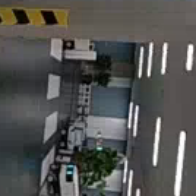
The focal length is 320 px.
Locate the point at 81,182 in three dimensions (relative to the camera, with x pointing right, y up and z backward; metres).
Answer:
(-0.492, -2.262, -8.672)

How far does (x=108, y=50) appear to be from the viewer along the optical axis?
537.76 inches

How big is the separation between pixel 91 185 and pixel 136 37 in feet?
23.148

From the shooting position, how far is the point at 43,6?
201.1 centimetres

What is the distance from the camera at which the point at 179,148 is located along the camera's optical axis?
675.4 centimetres

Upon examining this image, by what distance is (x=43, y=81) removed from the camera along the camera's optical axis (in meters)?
6.095

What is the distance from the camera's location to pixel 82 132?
10.000 meters

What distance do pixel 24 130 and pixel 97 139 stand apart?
8.780 meters

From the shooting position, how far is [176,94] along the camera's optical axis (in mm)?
7384

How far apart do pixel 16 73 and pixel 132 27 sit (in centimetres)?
236.5

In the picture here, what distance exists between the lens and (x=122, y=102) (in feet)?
45.964

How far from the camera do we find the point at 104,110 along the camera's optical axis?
14.013 metres

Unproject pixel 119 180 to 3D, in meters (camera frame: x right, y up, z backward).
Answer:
(0.722, -3.150, -12.598)

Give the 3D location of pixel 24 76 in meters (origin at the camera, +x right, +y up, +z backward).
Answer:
(-1.089, 0.312, -4.544)

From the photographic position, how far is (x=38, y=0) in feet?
6.574
